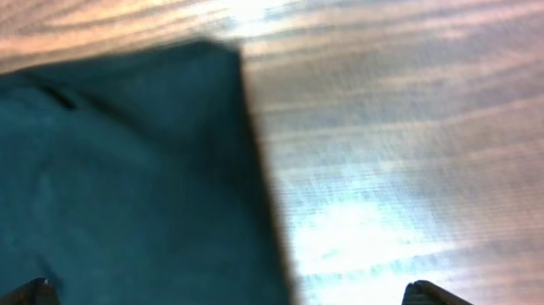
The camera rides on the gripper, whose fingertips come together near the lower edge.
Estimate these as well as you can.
> Are my finger tips less than 8 centimetres off from the black cloth @ (65, 172)? Reply YES or NO.
NO
